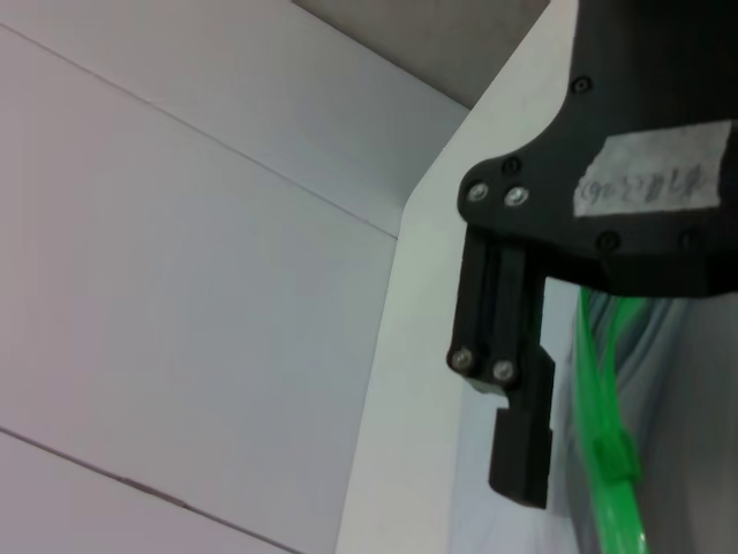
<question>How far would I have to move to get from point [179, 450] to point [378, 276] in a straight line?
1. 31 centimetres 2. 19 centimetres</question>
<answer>1.</answer>
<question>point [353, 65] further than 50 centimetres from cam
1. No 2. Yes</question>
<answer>2.</answer>
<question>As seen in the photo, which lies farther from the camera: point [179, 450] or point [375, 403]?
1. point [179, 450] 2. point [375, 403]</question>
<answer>2.</answer>
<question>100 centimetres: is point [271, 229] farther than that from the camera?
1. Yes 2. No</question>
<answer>2.</answer>
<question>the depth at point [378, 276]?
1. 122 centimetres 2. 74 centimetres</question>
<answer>2.</answer>
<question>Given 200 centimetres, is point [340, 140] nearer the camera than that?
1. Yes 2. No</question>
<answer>1.</answer>
